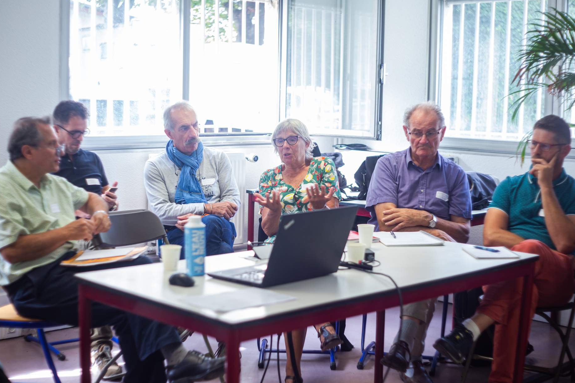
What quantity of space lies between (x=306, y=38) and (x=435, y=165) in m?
2.11

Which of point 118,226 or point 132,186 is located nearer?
point 118,226

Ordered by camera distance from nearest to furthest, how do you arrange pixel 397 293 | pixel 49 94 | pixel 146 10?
pixel 397 293
pixel 49 94
pixel 146 10

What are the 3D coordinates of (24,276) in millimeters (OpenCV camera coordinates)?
(-1076, 347, 2491)

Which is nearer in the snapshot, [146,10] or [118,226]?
[118,226]

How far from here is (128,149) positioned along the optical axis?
4.12 meters

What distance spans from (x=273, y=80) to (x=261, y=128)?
0.43 meters

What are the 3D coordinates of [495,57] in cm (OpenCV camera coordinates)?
(153, -99, 452)

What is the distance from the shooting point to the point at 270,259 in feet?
5.75

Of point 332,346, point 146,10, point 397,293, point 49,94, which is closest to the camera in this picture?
point 397,293

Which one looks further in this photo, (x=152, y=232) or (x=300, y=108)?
(x=300, y=108)

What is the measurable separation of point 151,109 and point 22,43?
3.60 feet

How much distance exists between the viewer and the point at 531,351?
3422mm

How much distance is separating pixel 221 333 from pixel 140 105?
3.16 metres

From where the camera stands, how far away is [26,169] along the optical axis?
259 cm

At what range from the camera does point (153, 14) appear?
4370 mm

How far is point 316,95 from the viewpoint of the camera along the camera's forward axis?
499cm

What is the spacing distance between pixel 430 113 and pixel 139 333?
1868 mm

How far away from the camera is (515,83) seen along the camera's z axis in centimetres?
441

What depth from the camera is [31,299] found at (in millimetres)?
2467

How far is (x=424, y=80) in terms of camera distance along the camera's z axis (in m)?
4.77

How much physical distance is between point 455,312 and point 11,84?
2.79 metres

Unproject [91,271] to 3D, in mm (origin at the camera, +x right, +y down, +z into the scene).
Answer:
(-803, 327, 2503)
